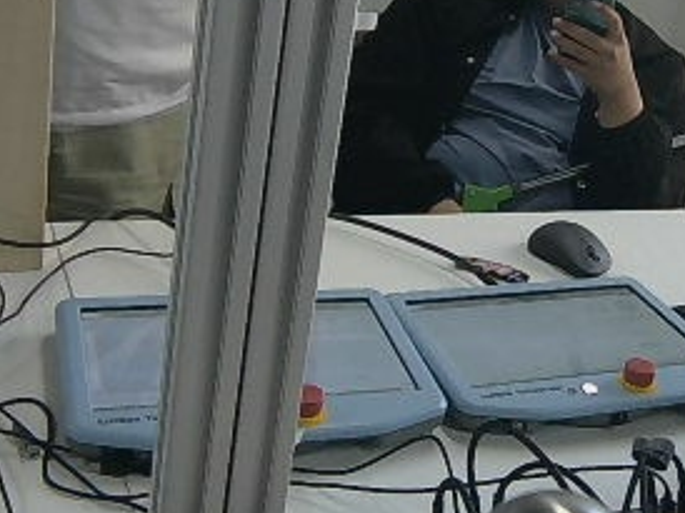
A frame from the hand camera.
Depth of the surface at x=36, y=36 from the viewer, in m?
1.06 metres
is the surface at x=148, y=238 further away than 0.6 metres from cam
Yes
Given the surface at x=628, y=351 and the surface at x=483, y=141, return the one closer to the camera.
The surface at x=628, y=351
From where this photo was taken, how far away is the surface at x=463, y=309, in m?
1.14 metres
Please report the distance between the lens and the surface at x=626, y=248. Answer in m.
1.39 metres
What distance is the surface at x=111, y=233 from the camera at, in m?
1.26 metres
In three-dimensional space, how far apart are the surface at x=483, y=141 and the surface at x=626, y=248, in m?
0.41 metres
